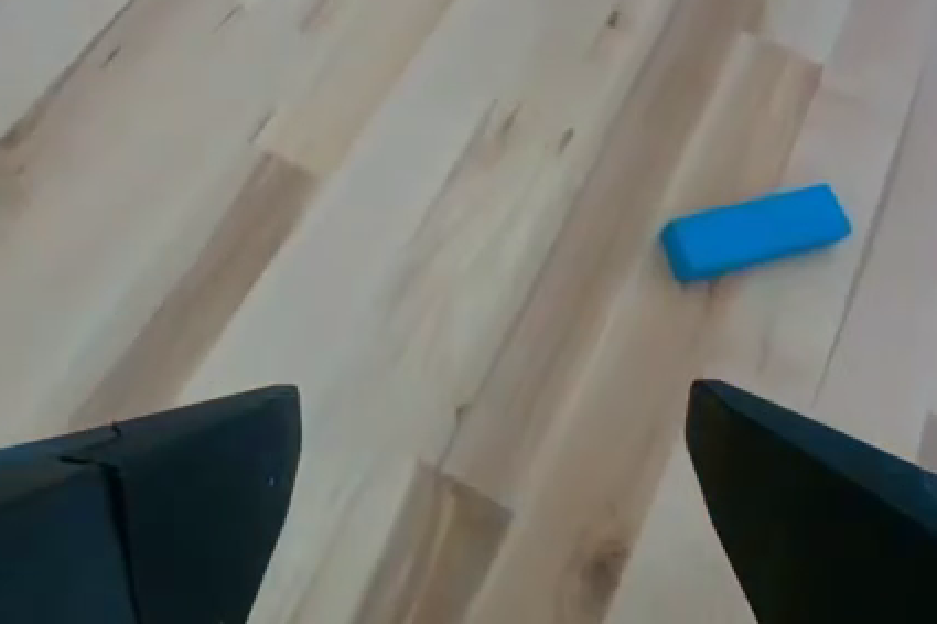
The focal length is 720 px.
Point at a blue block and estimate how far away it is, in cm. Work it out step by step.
Location: (733, 239)
Edge pixels: (747, 204), (763, 261)
Size in pixels = sqrt((763 - 747)^2 + (261 - 204)^2) = 59 px
Physical size ≈ 2.5 cm
Depth = focal length * physical size / size in pixels = 720 * 2.5 / 59 = 30.5 cm
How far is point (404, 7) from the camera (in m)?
0.345
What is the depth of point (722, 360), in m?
0.289
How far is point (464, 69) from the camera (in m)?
0.333
